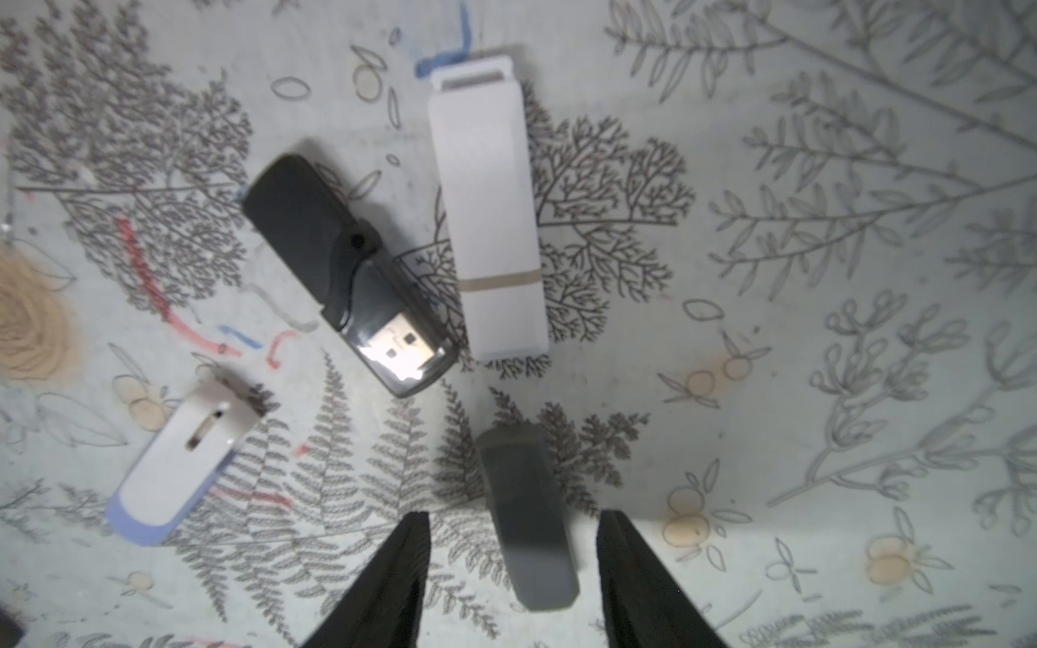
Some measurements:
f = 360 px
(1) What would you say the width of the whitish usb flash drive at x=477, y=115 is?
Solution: 1.8 centimetres
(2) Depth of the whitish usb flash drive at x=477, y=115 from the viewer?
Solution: 6.8 centimetres
